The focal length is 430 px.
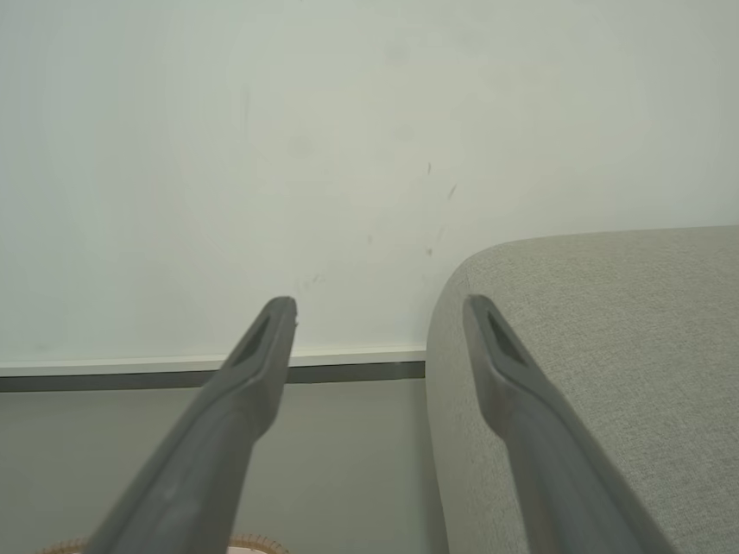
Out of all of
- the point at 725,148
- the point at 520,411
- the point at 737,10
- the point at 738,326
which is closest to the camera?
the point at 520,411

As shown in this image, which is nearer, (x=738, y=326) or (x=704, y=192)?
(x=738, y=326)

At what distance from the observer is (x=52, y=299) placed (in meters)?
0.69

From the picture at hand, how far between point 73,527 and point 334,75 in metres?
0.68

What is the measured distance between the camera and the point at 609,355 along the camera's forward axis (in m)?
0.28

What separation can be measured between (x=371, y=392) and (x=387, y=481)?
0.18 m

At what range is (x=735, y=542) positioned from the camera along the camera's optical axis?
0.542 feet

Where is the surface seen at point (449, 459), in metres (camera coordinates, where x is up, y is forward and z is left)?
(-0.164, 0.366, -0.072)

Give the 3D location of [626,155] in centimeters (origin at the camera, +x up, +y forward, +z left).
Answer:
(16.5, 55.1, -34.8)

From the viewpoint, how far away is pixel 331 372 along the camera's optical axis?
2.484 feet

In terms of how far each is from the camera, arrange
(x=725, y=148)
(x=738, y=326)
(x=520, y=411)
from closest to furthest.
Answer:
(x=520, y=411) < (x=738, y=326) < (x=725, y=148)

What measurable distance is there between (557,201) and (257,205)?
16.76 inches

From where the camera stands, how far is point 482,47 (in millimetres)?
502

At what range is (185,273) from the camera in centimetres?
66.6

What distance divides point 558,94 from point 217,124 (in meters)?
0.43

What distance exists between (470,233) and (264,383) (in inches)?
22.36

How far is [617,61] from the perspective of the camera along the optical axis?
49.8 cm

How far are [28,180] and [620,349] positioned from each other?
749mm

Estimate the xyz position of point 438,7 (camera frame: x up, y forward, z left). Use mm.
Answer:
(310, 486, -80)

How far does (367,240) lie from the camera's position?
62.9 centimetres

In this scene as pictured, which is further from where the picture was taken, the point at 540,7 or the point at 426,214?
the point at 426,214

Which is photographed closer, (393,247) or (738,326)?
(738,326)

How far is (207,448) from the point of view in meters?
0.07
